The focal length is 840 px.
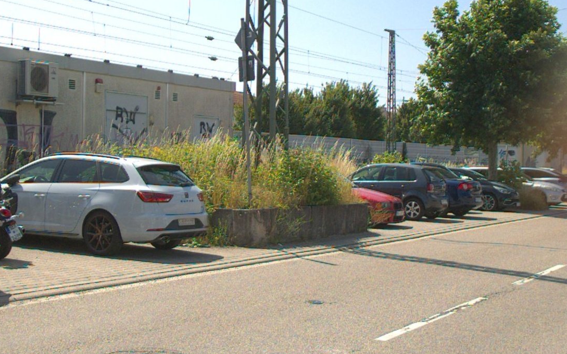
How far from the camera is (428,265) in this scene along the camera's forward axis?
44.0 ft

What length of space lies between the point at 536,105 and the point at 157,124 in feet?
53.7

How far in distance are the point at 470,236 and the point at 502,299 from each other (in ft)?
30.6

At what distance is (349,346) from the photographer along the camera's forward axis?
24.0 feet

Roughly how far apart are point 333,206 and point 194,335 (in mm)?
9366

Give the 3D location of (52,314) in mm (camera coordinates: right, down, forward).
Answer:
(-2239, 1275, 8072)

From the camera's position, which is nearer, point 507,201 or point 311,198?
point 311,198

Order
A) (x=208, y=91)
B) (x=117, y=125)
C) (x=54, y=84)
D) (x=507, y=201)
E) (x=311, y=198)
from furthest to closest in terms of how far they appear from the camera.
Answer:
(x=507, y=201) > (x=208, y=91) > (x=117, y=125) > (x=54, y=84) > (x=311, y=198)

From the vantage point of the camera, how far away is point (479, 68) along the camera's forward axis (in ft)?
106

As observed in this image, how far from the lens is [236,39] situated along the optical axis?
48.8 feet

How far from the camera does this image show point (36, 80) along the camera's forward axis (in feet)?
58.2

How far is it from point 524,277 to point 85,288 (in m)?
6.39

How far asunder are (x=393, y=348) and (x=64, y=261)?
5900 mm

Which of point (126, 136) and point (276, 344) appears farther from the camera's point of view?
point (126, 136)

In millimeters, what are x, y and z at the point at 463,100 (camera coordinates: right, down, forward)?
(6891, -2781, 32647)

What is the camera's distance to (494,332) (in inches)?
322

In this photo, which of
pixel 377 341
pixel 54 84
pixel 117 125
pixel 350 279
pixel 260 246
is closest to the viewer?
pixel 377 341

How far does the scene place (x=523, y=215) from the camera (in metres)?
27.2

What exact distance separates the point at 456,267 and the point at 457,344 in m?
5.79

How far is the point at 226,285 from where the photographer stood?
10.5 meters

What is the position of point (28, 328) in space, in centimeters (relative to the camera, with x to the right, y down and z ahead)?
(-226, 128, 735)

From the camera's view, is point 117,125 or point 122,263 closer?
point 122,263

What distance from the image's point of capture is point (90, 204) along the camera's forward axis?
12397mm
